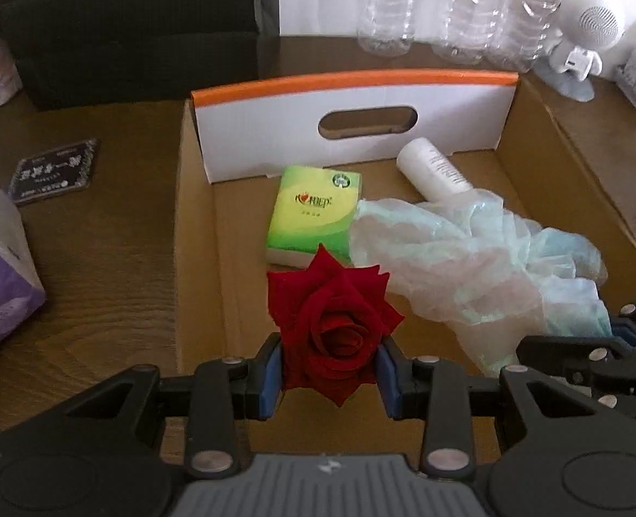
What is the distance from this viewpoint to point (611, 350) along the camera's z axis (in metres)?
0.11

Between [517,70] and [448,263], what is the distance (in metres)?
0.33

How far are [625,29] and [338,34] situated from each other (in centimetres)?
36.6

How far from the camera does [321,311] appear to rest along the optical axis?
0.14 metres

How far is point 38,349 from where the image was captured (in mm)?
199

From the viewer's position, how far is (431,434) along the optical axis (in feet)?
0.22

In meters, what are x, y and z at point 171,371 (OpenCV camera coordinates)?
(-0.077, 0.060, 0.199)

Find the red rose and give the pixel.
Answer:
(332, 319)

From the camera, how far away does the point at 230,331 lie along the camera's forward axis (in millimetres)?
209

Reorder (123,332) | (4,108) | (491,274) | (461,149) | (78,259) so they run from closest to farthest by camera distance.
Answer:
(491,274) → (123,332) → (78,259) → (461,149) → (4,108)

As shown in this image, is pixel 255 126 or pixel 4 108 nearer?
pixel 255 126

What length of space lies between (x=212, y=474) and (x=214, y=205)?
212 mm

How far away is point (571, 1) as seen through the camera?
282 millimetres

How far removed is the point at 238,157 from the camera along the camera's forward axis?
0.25m

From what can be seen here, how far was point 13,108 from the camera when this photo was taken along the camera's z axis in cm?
33.0

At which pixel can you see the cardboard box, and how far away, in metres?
(573,183), 0.209 metres

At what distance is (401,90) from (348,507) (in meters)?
0.23

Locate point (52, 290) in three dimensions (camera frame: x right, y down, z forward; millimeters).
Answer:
(-171, 22, 220)

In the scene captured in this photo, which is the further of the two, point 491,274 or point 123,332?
point 123,332
